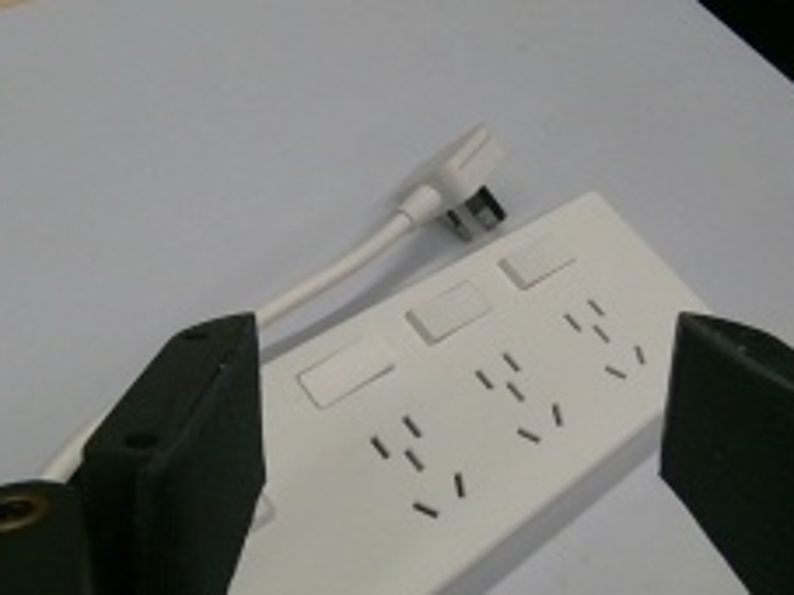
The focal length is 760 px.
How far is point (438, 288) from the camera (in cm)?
26.5
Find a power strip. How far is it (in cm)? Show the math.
Position in the image: (445, 407)
Edges: (335, 329), (499, 539)
Apparent span = sqrt((499 - 335)^2 + (539 - 329)^2) = 266 px
Physical span: about 8.3 cm
Depth = focal length * physical span / apparent span = 760 * 8.3 / 266 = 23.7 cm
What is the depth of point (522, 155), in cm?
34.3
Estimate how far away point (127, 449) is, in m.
0.074
